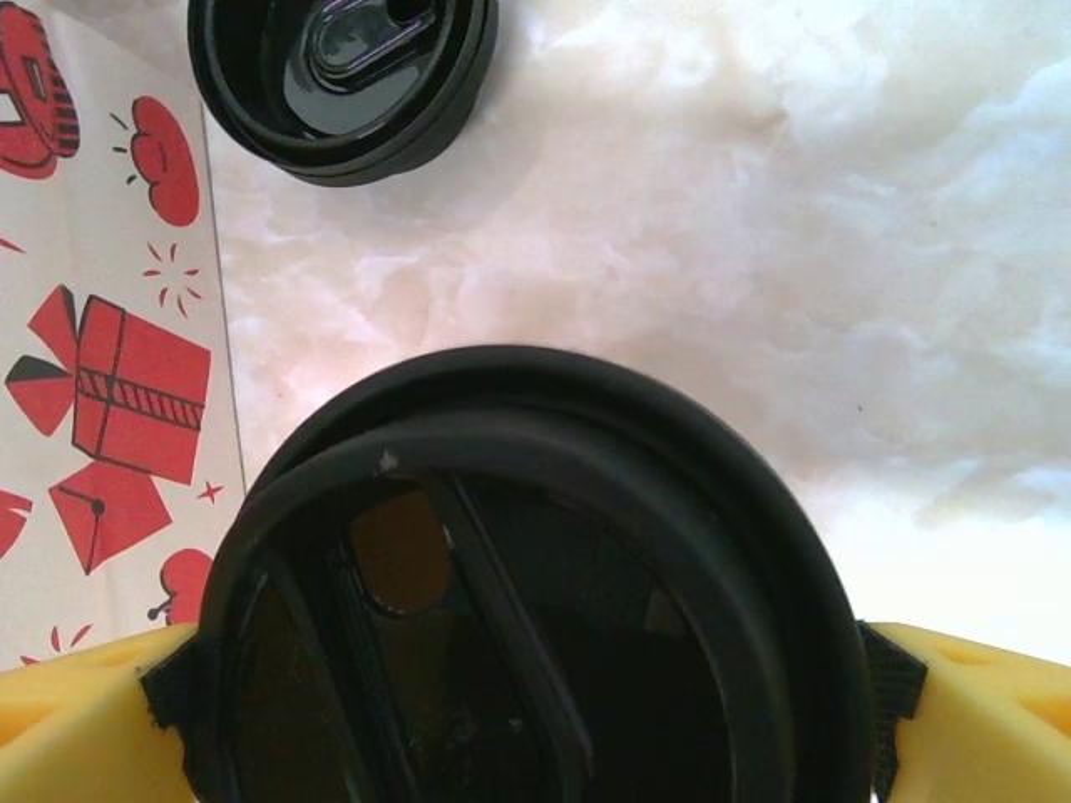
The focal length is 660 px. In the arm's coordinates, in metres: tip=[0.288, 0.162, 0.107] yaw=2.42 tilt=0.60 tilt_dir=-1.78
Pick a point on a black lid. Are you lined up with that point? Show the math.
Black lid: pixel (536, 586)
Going straight down, the gripper lands at: (540, 657)
Gap right in the image ≈ 0.005 m
Gap up in the image ≈ 0.014 m
Image right, in the arm's axes = (cos(yaw), sin(yaw)) = (cos(2.42), sin(2.42)) = (-0.751, 0.661)
Image up, in the arm's axes = (-sin(yaw), cos(yaw)) = (-0.661, -0.751)
Move = gap right * image right + gap up * image up = 0.005 * (-0.751, 0.661) + 0.014 * (-0.661, -0.751) = (-0.013, -0.007) m
Target = tip + move = (0.288, 0.162) + (-0.013, -0.007) = (0.275, 0.155) m
Length of the move = sqrt((-0.013)^2 + (-0.007)^2) = 0.015 m
Lined up (within 0.02 m)? 0.015 < 0.02, so yes
